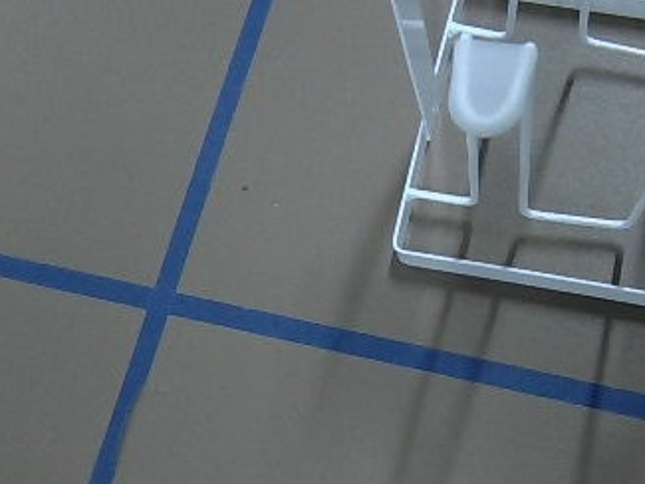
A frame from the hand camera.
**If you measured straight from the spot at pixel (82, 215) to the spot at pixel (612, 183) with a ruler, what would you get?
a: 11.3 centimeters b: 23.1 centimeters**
b

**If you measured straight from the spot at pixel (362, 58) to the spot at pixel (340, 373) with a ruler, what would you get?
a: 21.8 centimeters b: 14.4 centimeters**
b

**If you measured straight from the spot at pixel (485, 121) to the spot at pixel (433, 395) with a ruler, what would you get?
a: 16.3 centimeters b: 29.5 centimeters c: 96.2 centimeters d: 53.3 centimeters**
a

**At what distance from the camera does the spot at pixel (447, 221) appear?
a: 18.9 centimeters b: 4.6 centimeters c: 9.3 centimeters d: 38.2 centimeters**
d

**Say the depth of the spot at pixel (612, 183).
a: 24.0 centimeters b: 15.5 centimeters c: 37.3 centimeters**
c

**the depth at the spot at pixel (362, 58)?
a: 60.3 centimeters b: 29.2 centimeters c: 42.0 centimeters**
c

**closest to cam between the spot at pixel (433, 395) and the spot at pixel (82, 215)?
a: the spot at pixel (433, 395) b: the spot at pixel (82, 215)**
a

